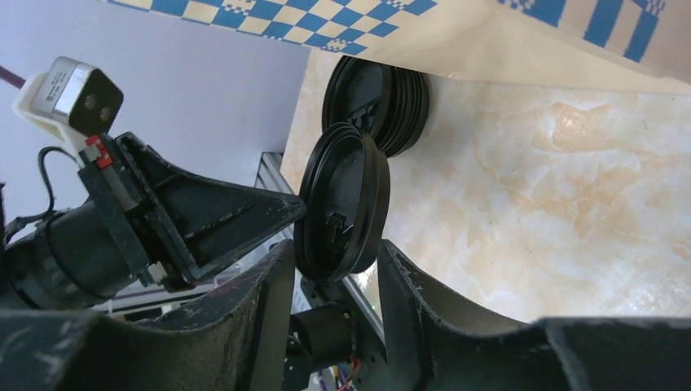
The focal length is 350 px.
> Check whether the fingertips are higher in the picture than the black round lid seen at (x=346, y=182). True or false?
false
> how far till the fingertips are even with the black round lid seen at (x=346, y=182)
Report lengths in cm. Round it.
6
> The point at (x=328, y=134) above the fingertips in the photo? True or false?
true
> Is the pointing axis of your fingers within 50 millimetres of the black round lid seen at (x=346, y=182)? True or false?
true
